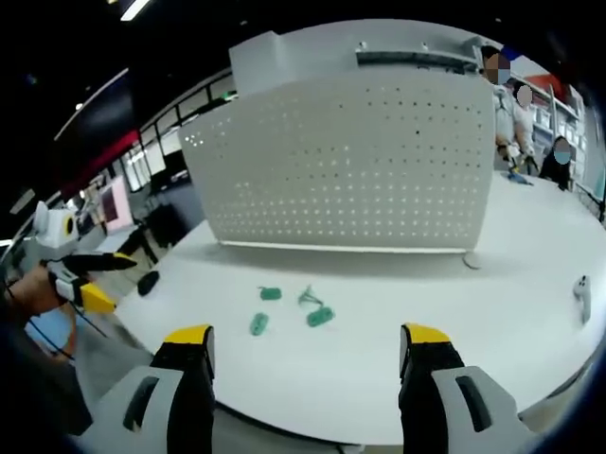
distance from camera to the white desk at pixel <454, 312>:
0.252 meters.
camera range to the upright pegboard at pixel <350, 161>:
0.341 meters.
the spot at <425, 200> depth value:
0.332 meters.
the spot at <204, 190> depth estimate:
0.490 meters.
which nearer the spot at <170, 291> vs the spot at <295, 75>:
The spot at <170, 291>.
